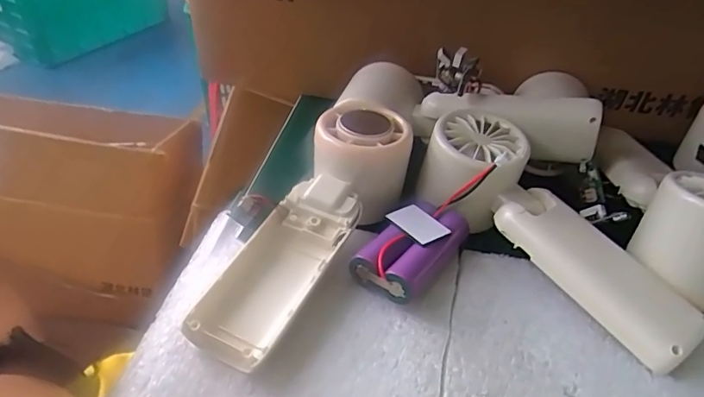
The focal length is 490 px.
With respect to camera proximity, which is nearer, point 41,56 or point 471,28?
point 471,28

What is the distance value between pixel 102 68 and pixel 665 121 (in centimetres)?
204.6

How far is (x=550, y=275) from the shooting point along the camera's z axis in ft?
0.806

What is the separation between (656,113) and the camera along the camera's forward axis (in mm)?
356

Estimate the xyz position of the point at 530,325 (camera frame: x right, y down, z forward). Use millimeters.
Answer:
(85, 61, 235)

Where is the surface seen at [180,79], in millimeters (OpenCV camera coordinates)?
(-716, -496, 2047)

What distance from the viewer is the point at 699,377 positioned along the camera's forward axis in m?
0.216

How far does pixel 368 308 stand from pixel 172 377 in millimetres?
93

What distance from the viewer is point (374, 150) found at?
0.866ft

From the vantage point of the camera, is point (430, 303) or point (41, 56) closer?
point (430, 303)

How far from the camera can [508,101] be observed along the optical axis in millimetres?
292

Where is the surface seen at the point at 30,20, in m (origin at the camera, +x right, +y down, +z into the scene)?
(-1.174, -0.651, 1.789)

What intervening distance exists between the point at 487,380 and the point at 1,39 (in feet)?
7.331

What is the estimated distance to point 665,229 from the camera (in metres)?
0.246

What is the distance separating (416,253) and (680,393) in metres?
0.127

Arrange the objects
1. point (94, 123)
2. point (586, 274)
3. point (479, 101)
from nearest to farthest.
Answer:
point (586, 274) → point (479, 101) → point (94, 123)

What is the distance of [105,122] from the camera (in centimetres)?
84.5

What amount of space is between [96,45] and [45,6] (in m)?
0.215

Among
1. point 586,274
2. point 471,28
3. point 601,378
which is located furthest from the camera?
point 471,28

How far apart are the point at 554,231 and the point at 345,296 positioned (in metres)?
0.112

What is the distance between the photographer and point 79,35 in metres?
1.915

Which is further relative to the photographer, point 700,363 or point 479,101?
point 479,101

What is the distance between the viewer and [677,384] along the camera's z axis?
213 mm
